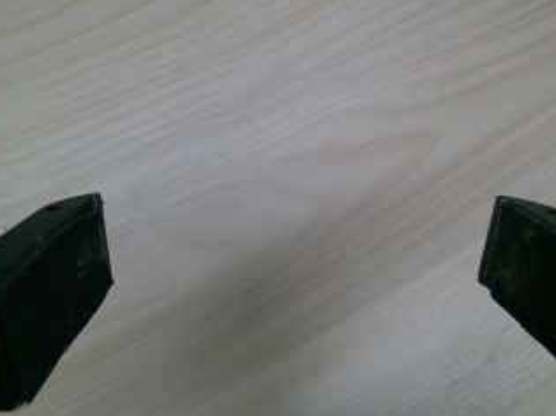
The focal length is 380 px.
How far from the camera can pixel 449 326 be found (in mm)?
149

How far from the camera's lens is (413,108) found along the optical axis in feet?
0.56

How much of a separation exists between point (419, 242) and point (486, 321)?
0.04 m

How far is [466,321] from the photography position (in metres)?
0.15

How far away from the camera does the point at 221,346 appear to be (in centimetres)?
14.1

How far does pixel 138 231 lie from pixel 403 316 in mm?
108

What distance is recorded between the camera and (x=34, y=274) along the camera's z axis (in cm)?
6.4

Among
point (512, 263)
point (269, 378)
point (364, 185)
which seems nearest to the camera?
point (512, 263)

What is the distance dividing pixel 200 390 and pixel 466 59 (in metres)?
0.18

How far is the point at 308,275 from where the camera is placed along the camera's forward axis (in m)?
0.15

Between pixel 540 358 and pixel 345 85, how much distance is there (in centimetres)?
13.5

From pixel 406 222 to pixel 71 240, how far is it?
12.6 centimetres

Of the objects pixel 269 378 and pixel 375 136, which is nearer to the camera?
pixel 269 378

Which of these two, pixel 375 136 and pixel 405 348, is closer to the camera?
pixel 405 348

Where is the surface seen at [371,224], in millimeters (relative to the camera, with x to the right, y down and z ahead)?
(38, 7, 157)

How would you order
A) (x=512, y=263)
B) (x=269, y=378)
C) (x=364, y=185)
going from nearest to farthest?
(x=512, y=263) < (x=269, y=378) < (x=364, y=185)

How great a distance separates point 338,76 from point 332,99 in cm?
1.2

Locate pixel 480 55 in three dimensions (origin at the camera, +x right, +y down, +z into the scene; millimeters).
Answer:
(95, -72, 180)

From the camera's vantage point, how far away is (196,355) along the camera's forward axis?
13.9 cm

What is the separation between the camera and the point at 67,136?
155 millimetres

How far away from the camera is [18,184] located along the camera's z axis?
0.490ft

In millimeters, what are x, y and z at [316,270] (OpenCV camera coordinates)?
(15, 25, 150)

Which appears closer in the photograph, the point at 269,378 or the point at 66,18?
the point at 269,378
